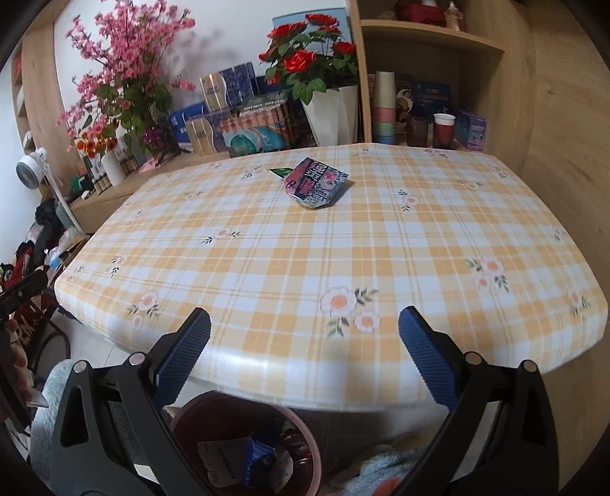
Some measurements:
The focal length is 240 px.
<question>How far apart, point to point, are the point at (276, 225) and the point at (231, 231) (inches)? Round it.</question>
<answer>around 3 in</answer>
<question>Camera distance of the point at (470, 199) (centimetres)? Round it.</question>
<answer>around 35 cm</answer>
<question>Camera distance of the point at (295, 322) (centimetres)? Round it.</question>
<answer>around 23 cm</answer>
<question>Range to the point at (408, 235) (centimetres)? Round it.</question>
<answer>around 30 cm</answer>
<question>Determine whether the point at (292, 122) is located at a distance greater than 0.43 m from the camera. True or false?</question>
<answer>true</answer>
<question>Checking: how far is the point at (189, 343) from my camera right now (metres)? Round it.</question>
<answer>around 0.09 m</answer>
